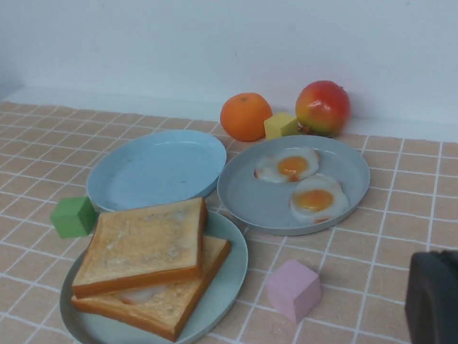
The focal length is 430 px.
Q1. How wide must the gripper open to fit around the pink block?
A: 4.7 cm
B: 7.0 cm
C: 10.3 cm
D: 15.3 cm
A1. A: 4.7 cm

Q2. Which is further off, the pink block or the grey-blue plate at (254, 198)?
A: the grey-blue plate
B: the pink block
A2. A: the grey-blue plate

